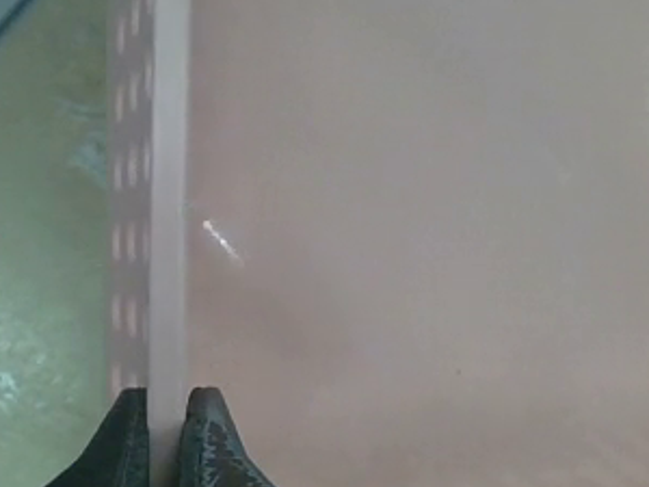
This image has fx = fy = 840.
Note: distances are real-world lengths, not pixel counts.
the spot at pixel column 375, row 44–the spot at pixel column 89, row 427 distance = 0.189 m
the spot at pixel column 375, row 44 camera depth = 0.231 m
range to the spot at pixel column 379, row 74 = 0.232 m
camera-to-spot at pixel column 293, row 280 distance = 0.221 m
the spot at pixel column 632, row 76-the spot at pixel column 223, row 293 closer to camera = the spot at pixel column 223, row 293
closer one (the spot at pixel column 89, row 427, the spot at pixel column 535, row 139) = the spot at pixel column 535, row 139
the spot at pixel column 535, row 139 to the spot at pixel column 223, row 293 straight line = 0.106 m
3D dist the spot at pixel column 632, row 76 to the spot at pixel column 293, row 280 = 0.130 m
